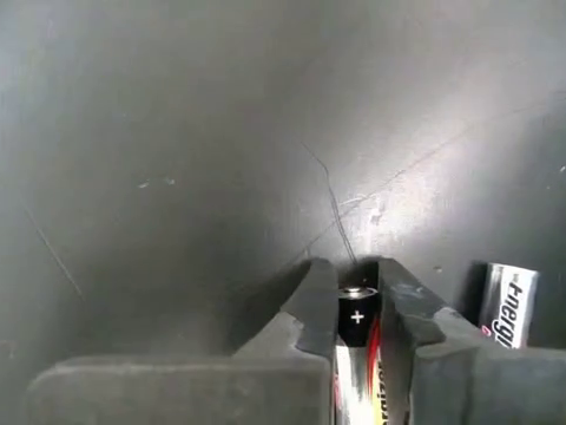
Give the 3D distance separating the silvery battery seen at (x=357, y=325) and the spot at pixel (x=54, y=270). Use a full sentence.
In the real scene, the silvery battery seen at (x=357, y=325) and the spot at pixel (x=54, y=270) are separated by 78 mm, point to point.
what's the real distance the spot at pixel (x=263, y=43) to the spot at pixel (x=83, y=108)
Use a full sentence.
Taking depth into account, the spot at pixel (x=263, y=43) and the spot at pixel (x=83, y=108) are 49 mm apart.
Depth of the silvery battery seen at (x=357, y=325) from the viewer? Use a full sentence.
The camera's distance to the silvery battery seen at (x=357, y=325) comes out to 93 mm.
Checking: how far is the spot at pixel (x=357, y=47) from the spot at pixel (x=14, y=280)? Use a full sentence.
The vector from the spot at pixel (x=357, y=47) to the spot at pixel (x=14, y=280) has a length of 108 mm.
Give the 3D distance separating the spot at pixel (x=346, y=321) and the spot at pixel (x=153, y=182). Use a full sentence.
The actual distance between the spot at pixel (x=346, y=321) and the spot at pixel (x=153, y=182) is close to 60 mm.
